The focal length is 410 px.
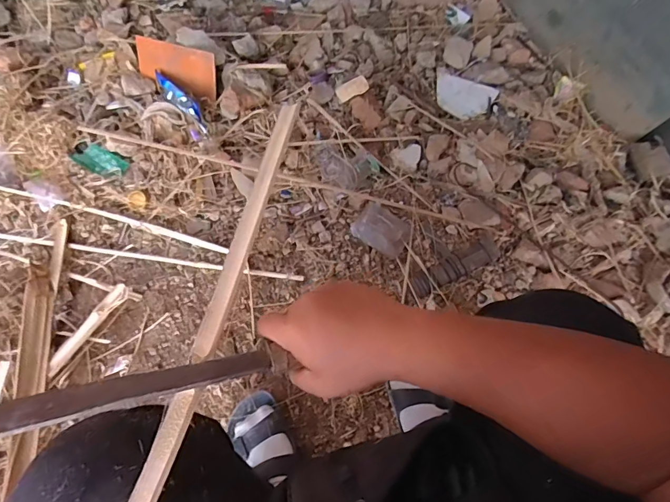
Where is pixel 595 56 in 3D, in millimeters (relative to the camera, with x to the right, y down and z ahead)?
(665, -495, 1022)

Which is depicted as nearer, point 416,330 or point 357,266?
point 416,330

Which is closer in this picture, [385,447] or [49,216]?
[385,447]

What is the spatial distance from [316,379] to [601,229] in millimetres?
795

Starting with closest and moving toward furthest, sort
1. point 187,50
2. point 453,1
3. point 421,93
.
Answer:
point 187,50 < point 421,93 < point 453,1

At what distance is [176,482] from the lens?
0.338 meters

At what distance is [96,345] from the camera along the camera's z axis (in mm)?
806

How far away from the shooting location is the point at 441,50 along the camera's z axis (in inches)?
46.03

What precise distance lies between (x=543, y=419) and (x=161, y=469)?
0.942 feet

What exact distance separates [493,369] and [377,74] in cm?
95.0

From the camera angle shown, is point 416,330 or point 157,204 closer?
point 416,330

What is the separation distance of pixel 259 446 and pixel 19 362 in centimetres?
45.2

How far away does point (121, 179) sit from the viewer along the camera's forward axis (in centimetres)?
91.7

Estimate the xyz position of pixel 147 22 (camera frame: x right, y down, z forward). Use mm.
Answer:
(-514, -630, 1167)

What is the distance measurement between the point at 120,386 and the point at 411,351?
0.223 metres

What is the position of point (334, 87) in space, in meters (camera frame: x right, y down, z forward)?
(0.001, -0.404, 1.025)

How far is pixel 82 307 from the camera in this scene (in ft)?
2.780

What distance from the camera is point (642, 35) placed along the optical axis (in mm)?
883

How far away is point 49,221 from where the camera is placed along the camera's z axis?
0.906 m

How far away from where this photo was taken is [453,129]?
1.021 metres

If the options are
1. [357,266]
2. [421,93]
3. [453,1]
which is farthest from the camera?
[453,1]

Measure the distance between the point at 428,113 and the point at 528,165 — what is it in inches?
10.99

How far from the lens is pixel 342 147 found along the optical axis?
0.987 metres
